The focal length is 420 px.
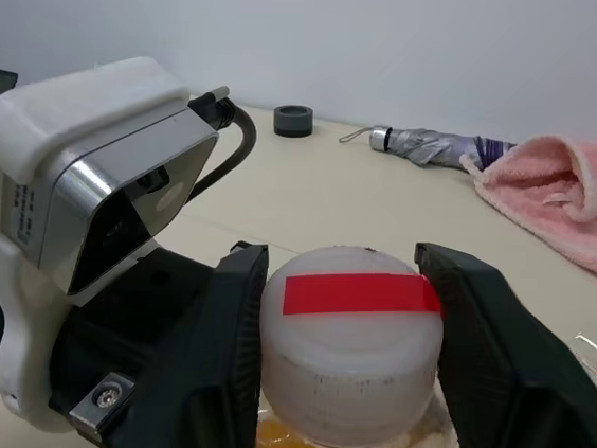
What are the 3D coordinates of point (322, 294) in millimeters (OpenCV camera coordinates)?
(5, 14, 83)

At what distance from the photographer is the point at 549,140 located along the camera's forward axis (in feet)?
1.534

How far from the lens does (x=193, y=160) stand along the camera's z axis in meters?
0.103

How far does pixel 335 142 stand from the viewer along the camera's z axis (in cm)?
64.1

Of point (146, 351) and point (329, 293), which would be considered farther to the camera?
point (146, 351)

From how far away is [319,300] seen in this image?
8.2 centimetres

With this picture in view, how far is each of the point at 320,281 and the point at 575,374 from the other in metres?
0.045

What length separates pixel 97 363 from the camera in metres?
0.117

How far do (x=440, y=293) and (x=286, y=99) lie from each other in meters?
0.697

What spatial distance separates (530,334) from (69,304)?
11.6 centimetres

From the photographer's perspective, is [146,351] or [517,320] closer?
[517,320]

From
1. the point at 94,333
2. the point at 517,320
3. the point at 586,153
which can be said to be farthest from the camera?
the point at 586,153

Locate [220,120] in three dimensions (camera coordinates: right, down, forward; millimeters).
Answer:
(-23, -31, 123)

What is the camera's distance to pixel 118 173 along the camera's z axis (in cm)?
8.2

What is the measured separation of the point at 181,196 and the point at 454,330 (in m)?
0.080

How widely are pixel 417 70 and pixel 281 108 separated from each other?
21.6cm

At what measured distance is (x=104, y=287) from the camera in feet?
0.415

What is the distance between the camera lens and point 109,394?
111 millimetres

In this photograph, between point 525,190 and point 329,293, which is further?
point 525,190

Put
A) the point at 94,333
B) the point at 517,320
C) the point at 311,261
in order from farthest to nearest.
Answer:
the point at 94,333
the point at 311,261
the point at 517,320

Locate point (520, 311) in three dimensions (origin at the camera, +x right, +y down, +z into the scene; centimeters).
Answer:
(3.7, 1.5, 6.9)

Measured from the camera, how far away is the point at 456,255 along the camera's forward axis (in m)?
0.088

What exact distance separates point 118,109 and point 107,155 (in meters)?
0.012
